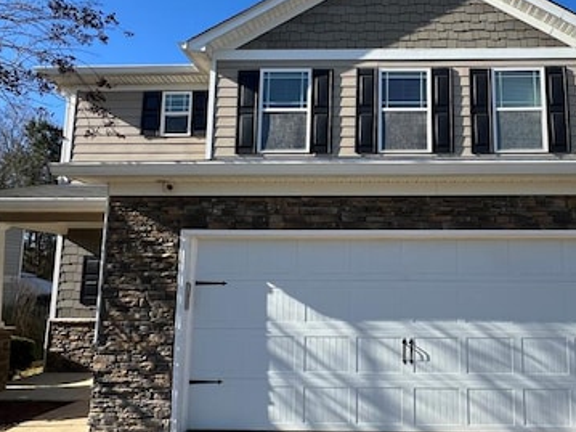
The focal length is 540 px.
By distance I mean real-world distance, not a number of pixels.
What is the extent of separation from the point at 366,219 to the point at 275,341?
5.85ft

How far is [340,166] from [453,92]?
155 inches

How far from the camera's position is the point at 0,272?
34.1 ft

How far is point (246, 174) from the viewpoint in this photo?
6.46m

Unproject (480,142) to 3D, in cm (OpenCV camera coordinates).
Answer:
(320, -124, 869)

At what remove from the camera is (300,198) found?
6.54m

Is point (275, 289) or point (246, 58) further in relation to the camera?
point (246, 58)

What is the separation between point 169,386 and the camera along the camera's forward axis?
20.8 ft

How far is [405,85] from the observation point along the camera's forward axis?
9284 mm

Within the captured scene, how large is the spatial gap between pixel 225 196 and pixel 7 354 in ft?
20.2

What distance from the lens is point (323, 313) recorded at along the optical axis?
20.9ft

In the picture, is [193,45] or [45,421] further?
[193,45]

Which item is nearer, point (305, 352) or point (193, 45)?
point (305, 352)

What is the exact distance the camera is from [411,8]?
959cm

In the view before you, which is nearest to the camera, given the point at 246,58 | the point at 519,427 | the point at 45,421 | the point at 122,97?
the point at 519,427

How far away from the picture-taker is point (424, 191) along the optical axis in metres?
6.27

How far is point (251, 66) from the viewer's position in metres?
9.89

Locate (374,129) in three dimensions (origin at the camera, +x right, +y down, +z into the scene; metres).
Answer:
(1.48, -1.47, 9.13)

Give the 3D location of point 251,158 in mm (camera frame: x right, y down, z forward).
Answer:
(-574, -961, 9349)

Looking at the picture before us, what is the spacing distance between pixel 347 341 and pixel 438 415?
1353mm

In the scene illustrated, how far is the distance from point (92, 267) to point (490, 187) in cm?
892

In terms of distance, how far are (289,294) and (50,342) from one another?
7.74 meters

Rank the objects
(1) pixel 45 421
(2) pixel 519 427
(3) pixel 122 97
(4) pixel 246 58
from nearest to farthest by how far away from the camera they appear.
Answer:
(2) pixel 519 427 < (1) pixel 45 421 < (4) pixel 246 58 < (3) pixel 122 97
